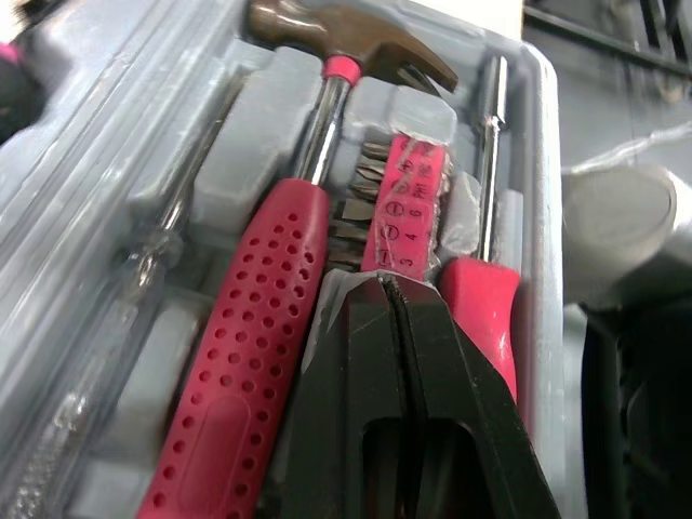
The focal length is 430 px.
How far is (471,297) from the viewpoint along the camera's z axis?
112 mm

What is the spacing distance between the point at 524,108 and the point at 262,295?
0.408ft

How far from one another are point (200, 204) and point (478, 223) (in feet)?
0.27

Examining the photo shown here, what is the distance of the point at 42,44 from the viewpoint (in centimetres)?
11.6

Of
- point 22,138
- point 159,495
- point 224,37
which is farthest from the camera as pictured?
point 224,37

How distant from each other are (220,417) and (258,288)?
0.03 m

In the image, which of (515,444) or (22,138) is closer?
(515,444)

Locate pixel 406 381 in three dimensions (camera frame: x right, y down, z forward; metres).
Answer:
(0.009, 0.018, 0.063)

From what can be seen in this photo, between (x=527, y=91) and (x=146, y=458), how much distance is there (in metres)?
0.17

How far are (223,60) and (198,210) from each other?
0.05 m

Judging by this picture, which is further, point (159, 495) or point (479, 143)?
point (479, 143)

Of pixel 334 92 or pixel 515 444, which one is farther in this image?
pixel 334 92

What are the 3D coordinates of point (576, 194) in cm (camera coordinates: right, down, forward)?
(14.4, -4.0, 26.9)

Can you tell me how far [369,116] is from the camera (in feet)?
0.45

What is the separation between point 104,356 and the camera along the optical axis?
9.2 cm

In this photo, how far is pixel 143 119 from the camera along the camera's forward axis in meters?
0.11

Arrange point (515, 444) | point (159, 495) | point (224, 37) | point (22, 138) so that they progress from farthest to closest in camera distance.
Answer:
1. point (224, 37)
2. point (22, 138)
3. point (159, 495)
4. point (515, 444)

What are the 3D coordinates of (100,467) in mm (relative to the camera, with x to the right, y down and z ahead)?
(-50, 43, 85)

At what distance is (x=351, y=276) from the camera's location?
111mm

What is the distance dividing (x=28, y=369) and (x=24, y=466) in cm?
1.8

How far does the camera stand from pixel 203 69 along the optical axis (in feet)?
0.41

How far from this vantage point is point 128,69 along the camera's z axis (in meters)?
0.12

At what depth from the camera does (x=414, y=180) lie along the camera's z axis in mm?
129
